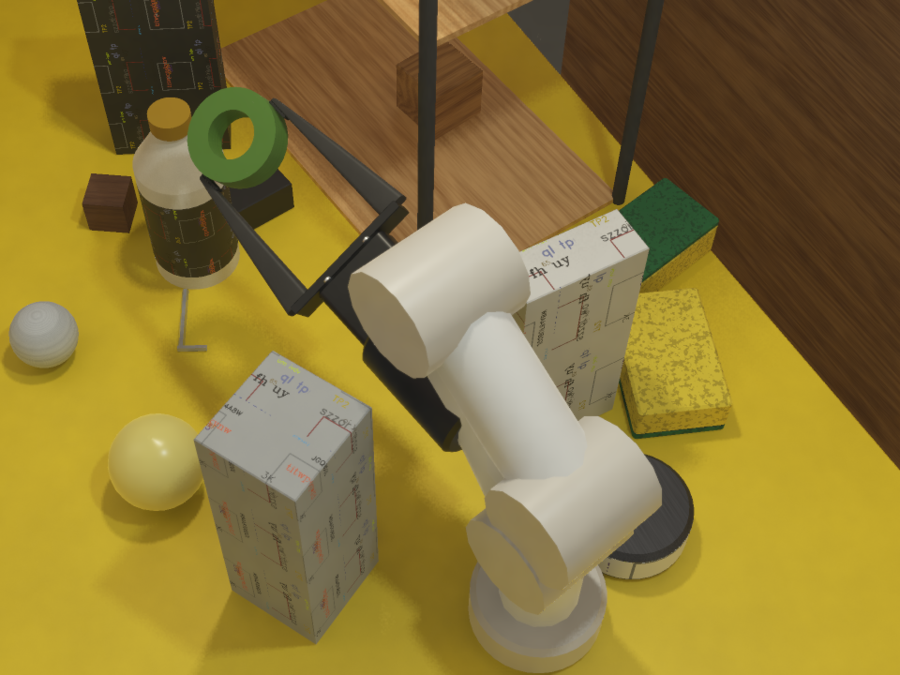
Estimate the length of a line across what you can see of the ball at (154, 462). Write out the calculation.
Actual size ≈ 6.5 cm
Endpoints: (148, 414), (160, 510)
Apparent size = √((160 − 148)² + (510 − 414)²) = 97 px
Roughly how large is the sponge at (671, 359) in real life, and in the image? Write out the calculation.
Actual size ≈ 11.1 cm
Endpoints: (664, 291), (680, 433)
Apparent size = √((680 − 664)² + (433 − 291)²) = 143 px
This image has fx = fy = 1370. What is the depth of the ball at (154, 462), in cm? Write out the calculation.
Distance from the camera = focal length × actual size ÷ apparent size = 1370 × 6.5 ÷ 97 = 91.8 cm
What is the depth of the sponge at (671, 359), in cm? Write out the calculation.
Distance from the camera = focal length × actual size ÷ apparent size = 1370 × 11.1 ÷ 143 = 106.3 cm
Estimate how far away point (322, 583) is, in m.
0.850
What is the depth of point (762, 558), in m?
0.947
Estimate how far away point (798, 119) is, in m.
1.398
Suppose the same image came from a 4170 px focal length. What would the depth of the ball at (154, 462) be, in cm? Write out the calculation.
Distance from the camera = focal length × actual size ÷ apparent size = 4170 × 6.5 ÷ 97 = 279.4 cm
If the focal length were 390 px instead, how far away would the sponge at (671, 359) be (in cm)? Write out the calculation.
Distance from the camera = focal length × actual size ÷ apparent size = 390 × 11.1 ÷ 143 = 30.3 cm
